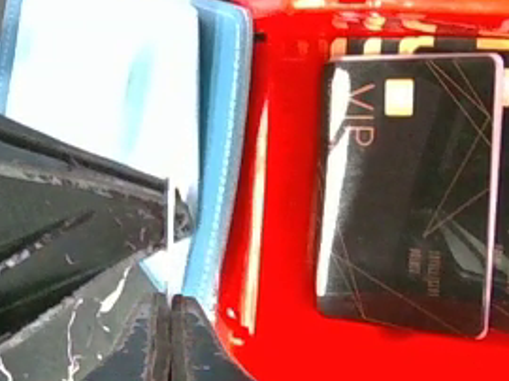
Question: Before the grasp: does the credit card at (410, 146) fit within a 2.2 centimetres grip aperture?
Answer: No

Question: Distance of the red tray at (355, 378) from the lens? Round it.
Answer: 22 centimetres

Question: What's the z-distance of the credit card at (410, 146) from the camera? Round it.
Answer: 23 centimetres

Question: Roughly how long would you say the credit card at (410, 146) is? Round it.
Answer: 9 centimetres

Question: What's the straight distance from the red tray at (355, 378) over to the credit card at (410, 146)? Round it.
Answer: 7 centimetres

